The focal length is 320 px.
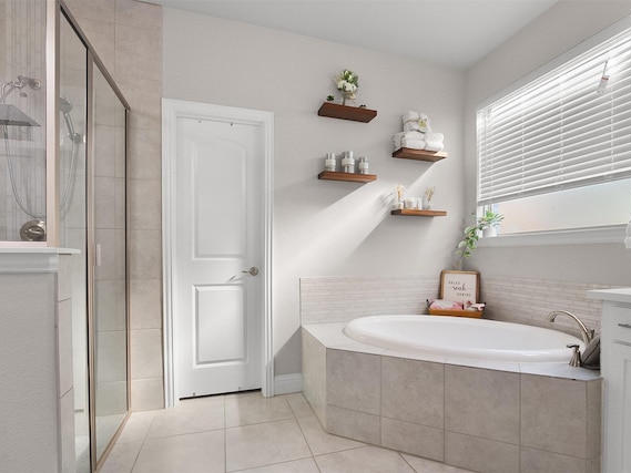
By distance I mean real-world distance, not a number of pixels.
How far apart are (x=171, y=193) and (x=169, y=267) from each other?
495mm

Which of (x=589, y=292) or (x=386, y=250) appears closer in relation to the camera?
(x=589, y=292)

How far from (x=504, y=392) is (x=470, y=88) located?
8.14 feet

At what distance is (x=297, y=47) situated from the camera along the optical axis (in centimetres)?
240

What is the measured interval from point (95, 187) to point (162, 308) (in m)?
0.90

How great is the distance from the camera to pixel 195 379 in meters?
2.25

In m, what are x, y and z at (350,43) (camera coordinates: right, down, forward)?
(0.28, -1.52, 2.50)

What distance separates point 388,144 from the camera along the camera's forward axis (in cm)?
261

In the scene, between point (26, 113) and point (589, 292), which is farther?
point (589, 292)

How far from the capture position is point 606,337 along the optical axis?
1.30 meters

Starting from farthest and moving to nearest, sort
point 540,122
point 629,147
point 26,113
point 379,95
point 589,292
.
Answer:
point 379,95 > point 540,122 > point 629,147 > point 589,292 > point 26,113

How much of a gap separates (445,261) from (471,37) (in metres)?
1.78

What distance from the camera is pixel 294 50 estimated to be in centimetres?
240

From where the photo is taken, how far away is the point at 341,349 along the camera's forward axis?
1.77m

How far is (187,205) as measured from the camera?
2.23m

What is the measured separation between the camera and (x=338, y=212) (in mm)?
2489

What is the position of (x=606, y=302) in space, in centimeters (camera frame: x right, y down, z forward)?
(125, 28, 131)

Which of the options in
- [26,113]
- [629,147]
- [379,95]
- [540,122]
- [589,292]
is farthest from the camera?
[379,95]

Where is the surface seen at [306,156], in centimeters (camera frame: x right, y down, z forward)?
(-6, -61, 241)

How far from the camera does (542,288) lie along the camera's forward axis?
2061 millimetres

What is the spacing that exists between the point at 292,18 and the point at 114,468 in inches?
112

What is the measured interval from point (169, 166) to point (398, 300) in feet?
6.54

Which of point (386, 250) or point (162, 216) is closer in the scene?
point (162, 216)
